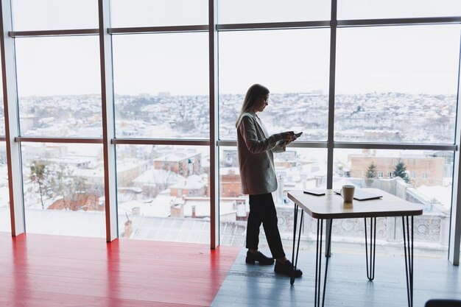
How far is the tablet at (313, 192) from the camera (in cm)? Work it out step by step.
Endpoints: (303, 192), (325, 193)
Actual span ~ 15.5 cm
Span in the image = sqrt((325 - 303)**2 + (193 - 192)**2) = 22 px
Focal length ~ 390 px
Distance from the camera = focal length * actual span / span in the image = 390 * 15.5 / 22 = 274.8 cm
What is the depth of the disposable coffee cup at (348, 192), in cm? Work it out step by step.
Endpoints: (348, 184), (348, 203)
Actual span ~ 11.6 cm
Span in the image = 203 - 184 = 19 px
Distance from the camera = focal length * actual span / span in the image = 390 * 11.6 / 19 = 238.1 cm
